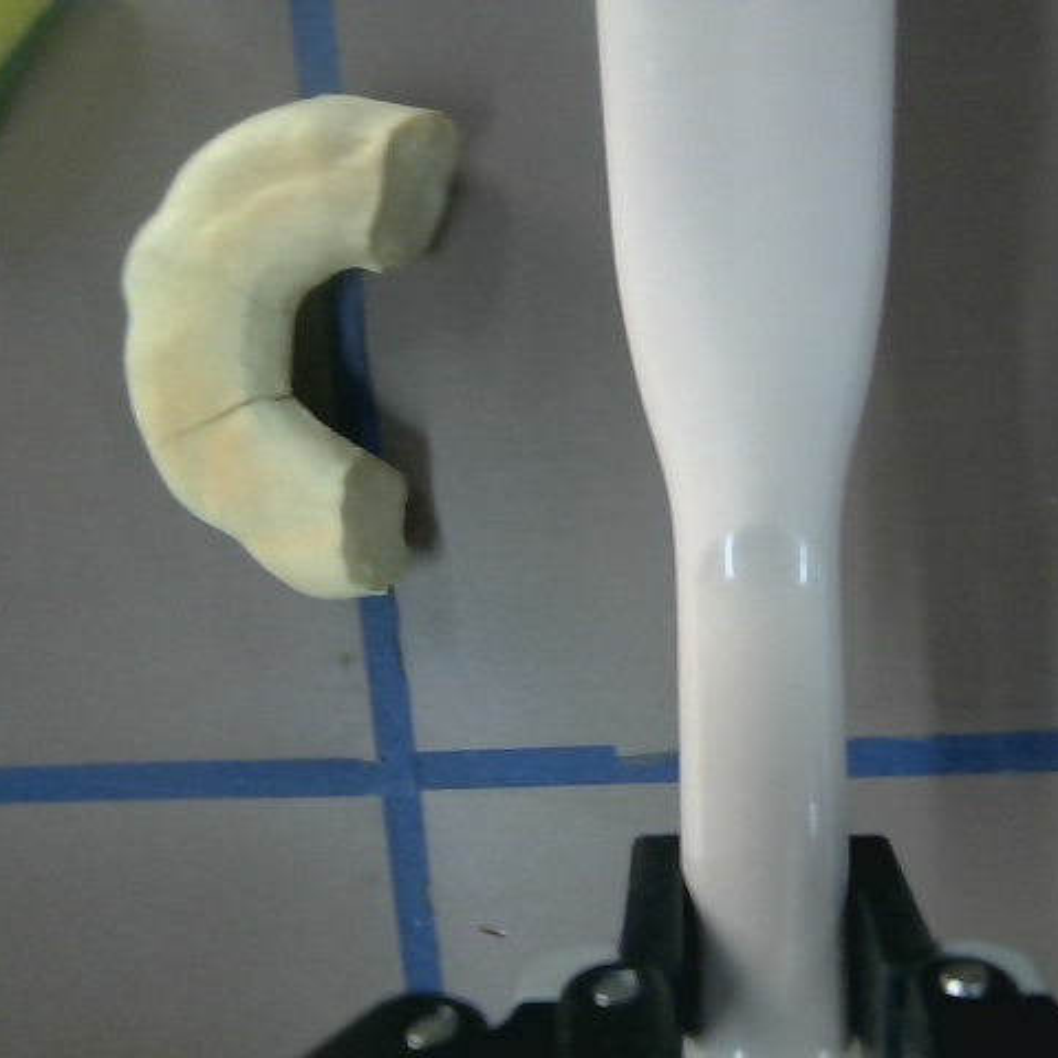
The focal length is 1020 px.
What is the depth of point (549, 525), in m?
0.239
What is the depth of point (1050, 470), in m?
0.227
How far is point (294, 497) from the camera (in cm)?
21.5
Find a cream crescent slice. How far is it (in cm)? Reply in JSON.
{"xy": [325, 186], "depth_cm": 20.3}
